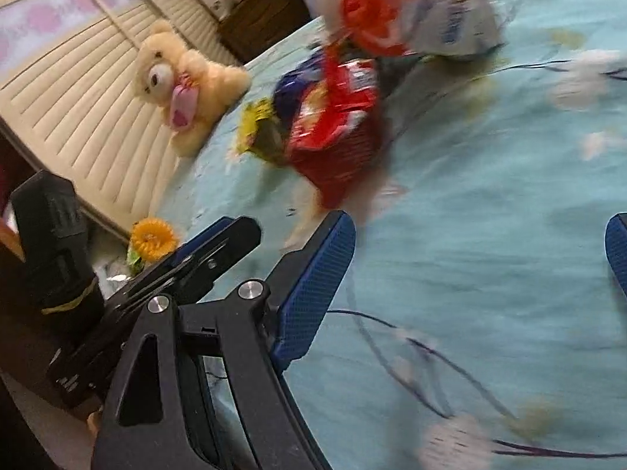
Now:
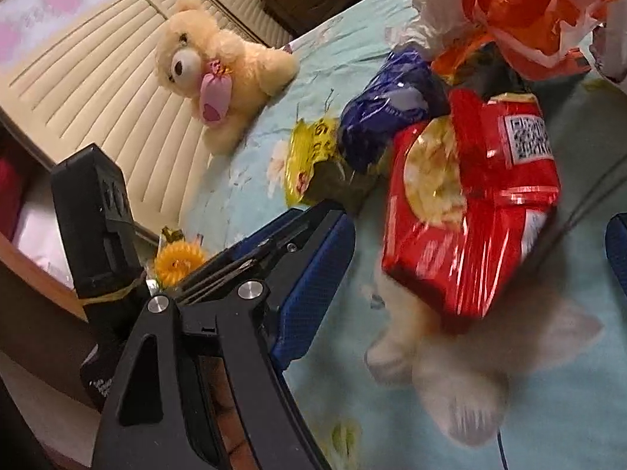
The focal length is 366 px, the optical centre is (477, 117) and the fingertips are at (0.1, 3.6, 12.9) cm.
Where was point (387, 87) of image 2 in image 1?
[301, 68]
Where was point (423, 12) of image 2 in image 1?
[321, 24]
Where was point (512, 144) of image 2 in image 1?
[353, 82]
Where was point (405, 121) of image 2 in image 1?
[308, 87]
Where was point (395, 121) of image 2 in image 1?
[303, 86]
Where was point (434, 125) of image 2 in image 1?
[322, 83]
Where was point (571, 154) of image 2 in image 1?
[405, 98]
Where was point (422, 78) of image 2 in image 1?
[322, 62]
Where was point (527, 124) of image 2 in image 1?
[363, 72]
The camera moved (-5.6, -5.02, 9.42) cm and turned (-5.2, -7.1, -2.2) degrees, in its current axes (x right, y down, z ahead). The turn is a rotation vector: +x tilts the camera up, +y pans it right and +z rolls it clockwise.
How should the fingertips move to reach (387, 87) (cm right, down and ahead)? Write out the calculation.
Same point in image 1: (301, 68)
Lens distortion: too large to triangulate
Estimated depth ≈ 16.2 cm
Right of the camera = (x − centre x) × depth / focal length = (387 − 477) × 16.2 / 366 = -4.0 cm
Down from the camera = (y − centre y) × depth / focal length = (87 − 117) × 16.2 / 366 = -1.3 cm
From the fingertips = (right, down, depth) − fingertips = (-4.0, -1.3, 16.2) − (0.1, 3.6, 12.9) = (-4.1, -4.9, 3.3) cm
Between the fingers? no
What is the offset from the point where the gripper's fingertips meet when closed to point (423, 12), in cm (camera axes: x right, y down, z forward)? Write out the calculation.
Same point in image 1: (321, 24)
Lens distortion: too large to triangulate
Estimated depth ≈ 15.7 cm
Right of the camera ≈ -2.4 cm
Down from the camera ≈ -4.7 cm
From the fingertips = (right, down, depth) − fingertips = (-2.4, -4.7, 15.7) − (0.1, 3.6, 12.9) = (-2.5, -8.3, 2.8) cm
Between the fingers? no
